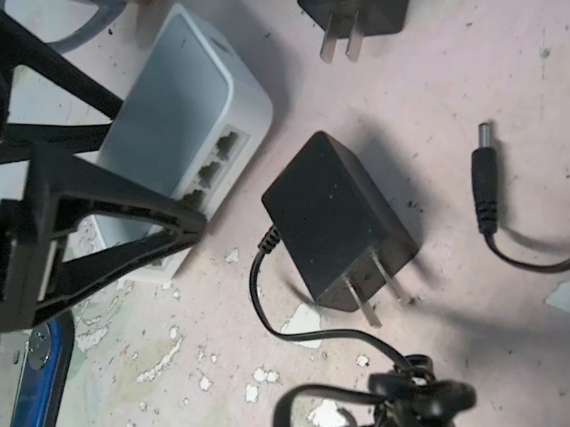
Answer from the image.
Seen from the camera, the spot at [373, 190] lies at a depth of 171 millimetres.
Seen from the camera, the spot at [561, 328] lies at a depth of 129 millimetres.
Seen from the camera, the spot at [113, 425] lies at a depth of 261 millimetres.
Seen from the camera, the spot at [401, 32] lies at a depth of 197 millimetres.
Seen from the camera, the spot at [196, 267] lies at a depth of 245 millimetres.
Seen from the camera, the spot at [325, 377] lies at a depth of 178 millimetres.
